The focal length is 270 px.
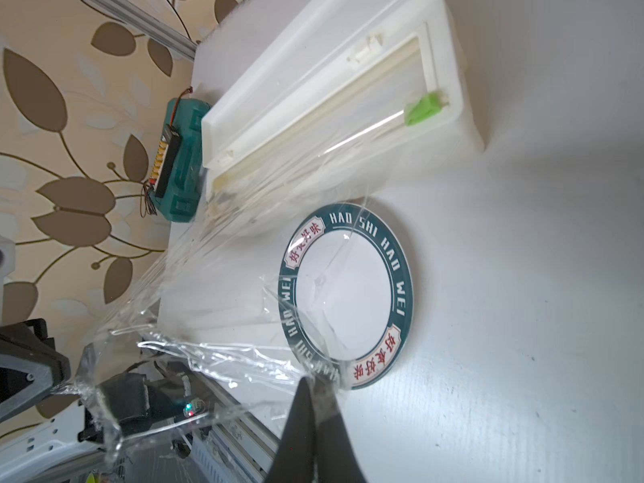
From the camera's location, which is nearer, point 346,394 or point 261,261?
point 346,394

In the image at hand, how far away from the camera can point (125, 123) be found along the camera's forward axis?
26.84 inches

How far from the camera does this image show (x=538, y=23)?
0.208 m

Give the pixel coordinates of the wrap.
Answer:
(221, 283)

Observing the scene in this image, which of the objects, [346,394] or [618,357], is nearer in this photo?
[618,357]

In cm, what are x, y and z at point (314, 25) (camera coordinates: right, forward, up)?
(-0.7, 25.1, 18.9)

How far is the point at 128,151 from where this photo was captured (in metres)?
0.690

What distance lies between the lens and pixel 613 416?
0.548 ft

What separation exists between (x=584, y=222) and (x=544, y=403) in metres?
0.113

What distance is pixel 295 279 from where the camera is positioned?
1.124 feet

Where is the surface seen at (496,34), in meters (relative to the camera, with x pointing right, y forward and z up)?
(0.141, 0.224, 0.157)

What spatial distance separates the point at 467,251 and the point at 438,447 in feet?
0.490

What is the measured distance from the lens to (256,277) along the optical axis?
40.2cm

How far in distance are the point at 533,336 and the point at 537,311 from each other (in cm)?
1.6

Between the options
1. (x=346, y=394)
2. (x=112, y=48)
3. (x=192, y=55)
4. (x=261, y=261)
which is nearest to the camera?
(x=346, y=394)

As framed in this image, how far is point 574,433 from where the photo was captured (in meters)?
0.176

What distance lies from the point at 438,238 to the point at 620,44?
0.513ft

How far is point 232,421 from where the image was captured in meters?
0.413
